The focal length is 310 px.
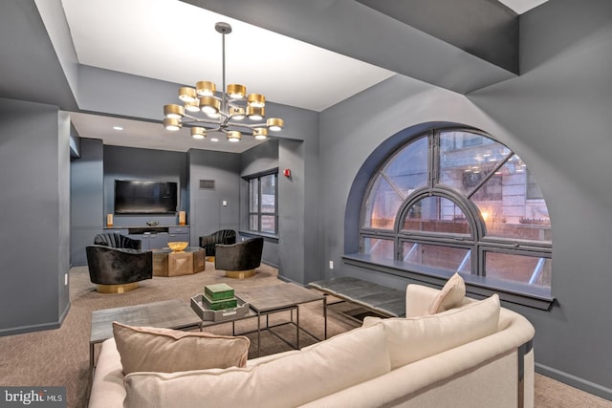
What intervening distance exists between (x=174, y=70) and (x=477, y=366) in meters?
3.85

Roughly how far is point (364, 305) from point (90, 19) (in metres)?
3.48

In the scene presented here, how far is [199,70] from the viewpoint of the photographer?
11.5 ft

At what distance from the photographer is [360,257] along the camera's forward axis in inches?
166

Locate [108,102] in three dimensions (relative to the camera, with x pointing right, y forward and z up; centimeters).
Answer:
(-224, 349, 115)

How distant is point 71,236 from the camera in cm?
686

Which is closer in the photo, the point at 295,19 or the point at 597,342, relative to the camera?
the point at 295,19

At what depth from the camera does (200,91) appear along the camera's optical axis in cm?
262

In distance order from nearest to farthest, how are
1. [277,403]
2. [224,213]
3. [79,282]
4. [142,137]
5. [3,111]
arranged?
[277,403], [3,111], [79,282], [142,137], [224,213]

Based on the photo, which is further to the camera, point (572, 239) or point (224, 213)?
point (224, 213)

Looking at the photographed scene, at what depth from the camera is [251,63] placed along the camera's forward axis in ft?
11.1

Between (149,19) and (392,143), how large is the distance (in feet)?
9.44

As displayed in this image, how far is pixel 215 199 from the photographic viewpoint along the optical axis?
27.2ft

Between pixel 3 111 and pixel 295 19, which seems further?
pixel 3 111

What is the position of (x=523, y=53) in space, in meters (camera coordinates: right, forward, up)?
(1.80, 2.55, 1.25)

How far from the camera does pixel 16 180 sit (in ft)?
10.7

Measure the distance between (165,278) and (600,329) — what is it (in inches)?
231

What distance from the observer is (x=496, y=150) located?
9.95ft

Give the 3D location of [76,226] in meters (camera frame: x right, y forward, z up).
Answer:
(-5.17, 6.95, -0.52)

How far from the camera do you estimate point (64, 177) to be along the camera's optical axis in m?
3.69

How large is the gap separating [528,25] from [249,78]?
2812 millimetres

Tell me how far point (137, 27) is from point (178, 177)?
634 cm

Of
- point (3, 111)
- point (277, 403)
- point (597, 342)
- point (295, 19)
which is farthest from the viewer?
point (3, 111)
